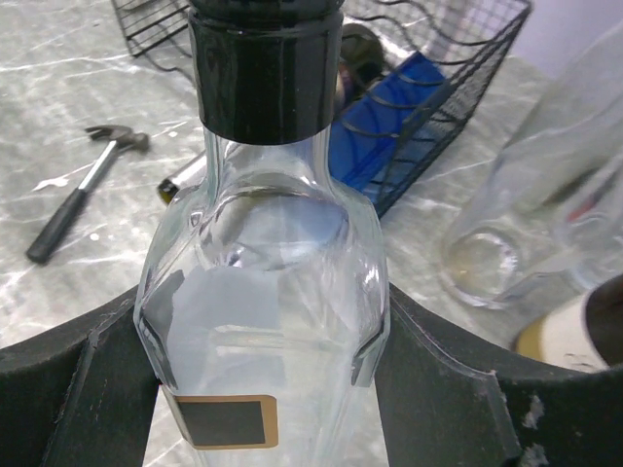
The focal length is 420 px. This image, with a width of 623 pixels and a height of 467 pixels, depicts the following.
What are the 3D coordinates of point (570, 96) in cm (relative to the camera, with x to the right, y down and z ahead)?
(20.5, -10.8, 34.4)

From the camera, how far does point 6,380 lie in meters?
0.057

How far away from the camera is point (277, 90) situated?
0.081 m

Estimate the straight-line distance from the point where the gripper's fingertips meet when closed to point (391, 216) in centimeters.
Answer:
30.1

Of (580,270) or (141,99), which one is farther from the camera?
(141,99)

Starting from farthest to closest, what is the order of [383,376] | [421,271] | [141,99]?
[141,99] > [421,271] > [383,376]

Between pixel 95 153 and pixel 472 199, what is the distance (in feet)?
1.230

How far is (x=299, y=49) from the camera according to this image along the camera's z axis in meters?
0.078

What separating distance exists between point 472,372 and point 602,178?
247 mm

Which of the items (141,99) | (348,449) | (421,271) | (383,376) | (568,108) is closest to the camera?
(383,376)

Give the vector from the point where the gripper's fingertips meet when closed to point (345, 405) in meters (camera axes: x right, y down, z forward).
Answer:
(0.024, 0.029, -0.032)

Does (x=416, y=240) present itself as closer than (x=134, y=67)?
Yes

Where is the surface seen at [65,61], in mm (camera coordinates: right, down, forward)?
(-303, -212, 498)

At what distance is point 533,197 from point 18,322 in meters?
0.418

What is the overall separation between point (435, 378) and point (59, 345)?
72 mm

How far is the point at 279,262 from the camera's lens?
9.5cm

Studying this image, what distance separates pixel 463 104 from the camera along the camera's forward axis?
45.7 cm

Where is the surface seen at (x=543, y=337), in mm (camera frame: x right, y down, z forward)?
(172, 77, 323)

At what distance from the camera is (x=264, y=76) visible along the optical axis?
0.079 meters

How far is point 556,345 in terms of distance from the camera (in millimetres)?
307

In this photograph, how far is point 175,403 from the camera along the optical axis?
0.357ft

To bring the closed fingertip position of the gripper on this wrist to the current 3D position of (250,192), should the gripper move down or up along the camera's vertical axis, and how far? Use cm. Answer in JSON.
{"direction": "up", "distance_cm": 2.7}

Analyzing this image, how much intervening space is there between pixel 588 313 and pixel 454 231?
145 millimetres

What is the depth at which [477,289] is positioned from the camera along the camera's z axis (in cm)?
40.1

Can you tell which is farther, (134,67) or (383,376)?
(134,67)

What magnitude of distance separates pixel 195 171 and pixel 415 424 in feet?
1.012

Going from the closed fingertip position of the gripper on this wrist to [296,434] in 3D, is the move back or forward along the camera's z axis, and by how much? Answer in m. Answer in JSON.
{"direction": "back", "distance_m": 0.031}
